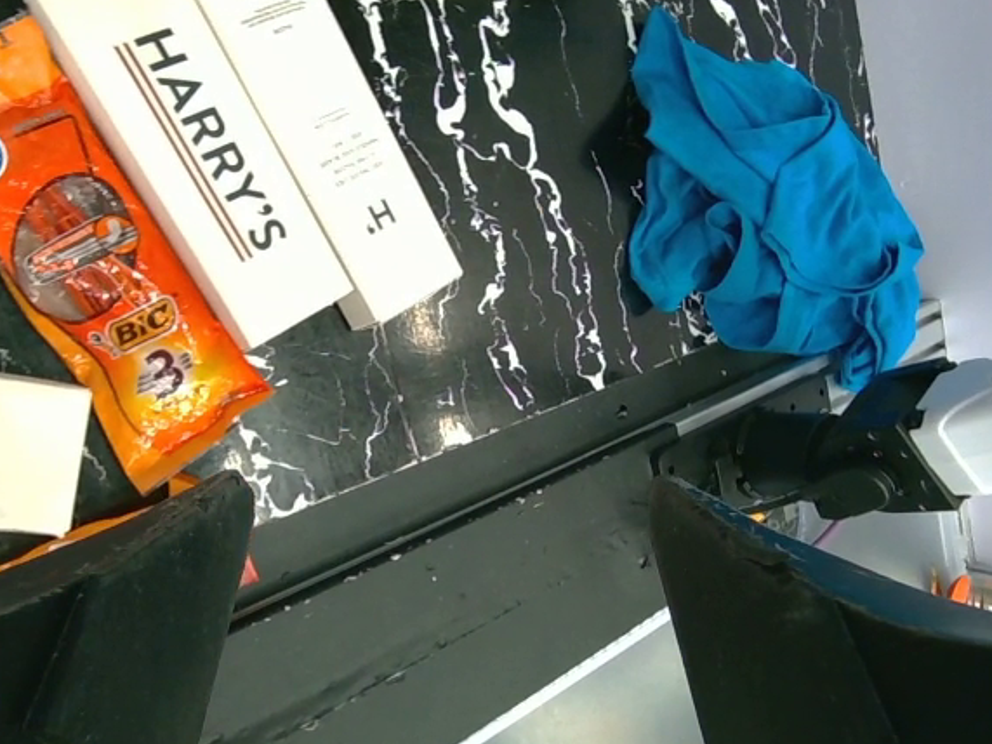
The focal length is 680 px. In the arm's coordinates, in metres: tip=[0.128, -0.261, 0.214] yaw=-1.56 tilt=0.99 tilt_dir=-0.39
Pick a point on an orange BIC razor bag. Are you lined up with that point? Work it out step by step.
Orange BIC razor bag: pixel (6, 150)
Going straight down, the gripper lands at: (239, 448)
Error right in the image ~ -0.096 m
Error up in the image ~ 0.117 m
Image right, in the arm's axes = (cos(yaw), sin(yaw)) = (cos(-1.56), sin(-1.56)) = (0.011, -1.000)
Image up, in the arm's axes = (-sin(yaw), cos(yaw)) = (1.000, 0.011)
Move = error right * image right + error up * image up = -0.096 * (0.011, -1.000) + 0.117 * (1.000, 0.011) = (0.116, 0.097) m
New position = tip + move = (0.128, -0.261) + (0.116, 0.097) = (0.244, -0.164) m
Distance to move = sqrt(0.116**2 + 0.097**2) = 0.151 m
Lined up (within 0.02 m)? 0.151 >= 0.02, so no
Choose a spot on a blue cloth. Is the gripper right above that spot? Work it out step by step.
Blue cloth: pixel (775, 218)
Going straight down, the gripper lands at: (239, 448)
Error right in the image ~ 0.344 m
Error up in the image ~ 0.156 m
Image right, in the arm's axes = (cos(yaw), sin(yaw)) = (cos(-1.56), sin(-1.56)) = (0.011, -1.000)
Image up, in the arm's axes = (-sin(yaw), cos(yaw)) = (1.000, 0.011)
Move = error right * image right + error up * image up = 0.344 * (0.011, -1.000) + 0.156 * (1.000, 0.011) = (0.160, -0.342) m
New position = tip + move = (0.128, -0.261) + (0.160, -0.342) = (0.288, -0.603) m
Distance to move = sqrt(0.160**2 + (-0.342)**2) = 0.378 m
Lined up (within 0.02 m)? 0.378 >= 0.02, so no
